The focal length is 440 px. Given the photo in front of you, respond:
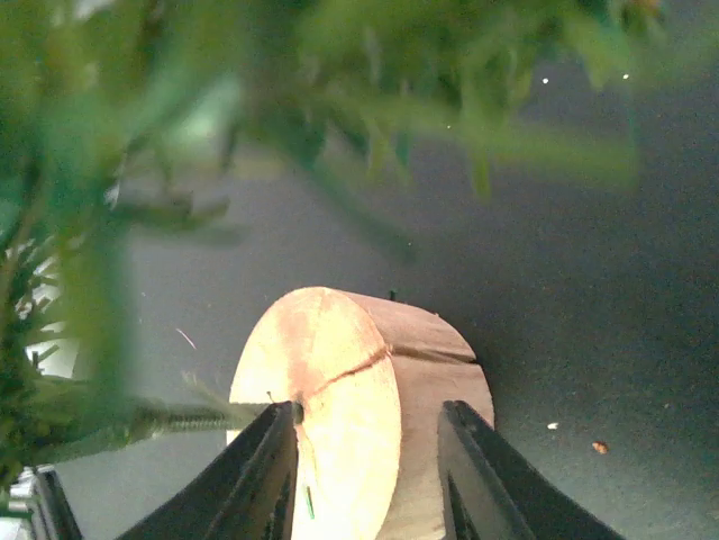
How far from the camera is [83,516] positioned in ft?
1.428

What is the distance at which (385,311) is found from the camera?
0.145 meters

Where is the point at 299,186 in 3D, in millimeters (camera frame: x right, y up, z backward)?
(-34, 51, -266)

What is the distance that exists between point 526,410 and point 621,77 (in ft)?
0.367

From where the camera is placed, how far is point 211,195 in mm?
358

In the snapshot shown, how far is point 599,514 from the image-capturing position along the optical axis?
12.2cm

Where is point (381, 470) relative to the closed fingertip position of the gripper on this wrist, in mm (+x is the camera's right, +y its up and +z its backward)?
(4, -21, -23)

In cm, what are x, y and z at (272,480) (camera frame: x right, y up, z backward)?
(-1.5, -3.9, -8.2)

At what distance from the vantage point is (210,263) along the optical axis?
0.334 metres

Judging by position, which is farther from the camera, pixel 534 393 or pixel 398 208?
pixel 398 208

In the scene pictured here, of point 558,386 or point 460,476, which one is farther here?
point 558,386

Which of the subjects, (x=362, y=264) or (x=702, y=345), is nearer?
(x=702, y=345)

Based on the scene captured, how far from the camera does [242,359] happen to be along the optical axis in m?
0.176

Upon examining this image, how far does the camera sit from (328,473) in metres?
0.131

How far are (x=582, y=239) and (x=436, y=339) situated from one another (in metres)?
0.057

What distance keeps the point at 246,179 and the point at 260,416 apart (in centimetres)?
26.2

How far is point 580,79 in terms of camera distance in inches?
5.91

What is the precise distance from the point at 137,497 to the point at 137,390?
89mm

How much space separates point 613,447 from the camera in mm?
122

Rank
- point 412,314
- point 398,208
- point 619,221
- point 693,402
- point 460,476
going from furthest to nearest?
point 398,208 > point 412,314 > point 619,221 > point 693,402 > point 460,476

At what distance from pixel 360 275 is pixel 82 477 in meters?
0.442

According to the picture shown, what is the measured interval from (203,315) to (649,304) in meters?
0.283

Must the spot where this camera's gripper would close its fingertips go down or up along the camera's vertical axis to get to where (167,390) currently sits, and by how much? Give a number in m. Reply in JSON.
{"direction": "down", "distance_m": 0.061}

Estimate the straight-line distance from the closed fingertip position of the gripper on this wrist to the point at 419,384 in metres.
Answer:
0.035

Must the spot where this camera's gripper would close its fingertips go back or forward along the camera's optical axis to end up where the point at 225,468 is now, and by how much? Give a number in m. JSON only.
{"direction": "back", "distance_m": 0.031}

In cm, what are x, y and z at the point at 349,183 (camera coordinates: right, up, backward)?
(-0.3, 4.6, -23.1)

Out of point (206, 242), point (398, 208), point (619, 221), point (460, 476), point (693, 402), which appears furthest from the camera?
point (206, 242)
